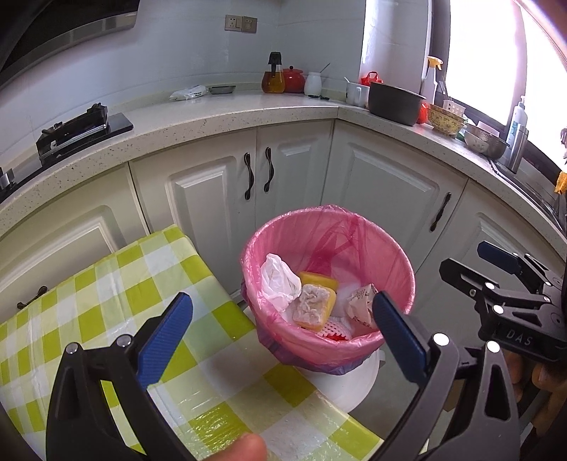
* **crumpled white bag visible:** Yep.
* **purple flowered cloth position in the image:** No purple flowered cloth in this image.
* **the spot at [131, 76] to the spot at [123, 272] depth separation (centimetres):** 21.3
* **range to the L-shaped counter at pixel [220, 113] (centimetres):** 36.2
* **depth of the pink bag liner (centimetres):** 35.5
